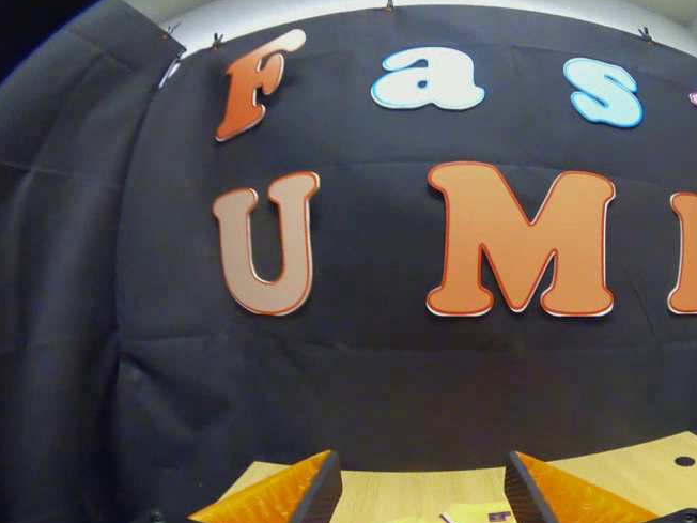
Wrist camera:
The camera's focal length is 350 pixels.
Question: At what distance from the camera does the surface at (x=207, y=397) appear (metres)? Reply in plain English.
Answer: Depth: 0.67 m.

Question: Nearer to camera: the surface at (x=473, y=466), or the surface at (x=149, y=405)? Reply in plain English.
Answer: That would be the surface at (x=473, y=466).

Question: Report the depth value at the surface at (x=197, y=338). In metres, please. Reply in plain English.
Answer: About 0.68 m from the camera.

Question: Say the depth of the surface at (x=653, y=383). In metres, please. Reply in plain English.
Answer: 0.50 m.

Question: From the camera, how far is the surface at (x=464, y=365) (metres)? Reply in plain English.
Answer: I'd say 0.58 m.

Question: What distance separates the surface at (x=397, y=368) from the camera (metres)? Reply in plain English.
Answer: The depth is 0.60 m.

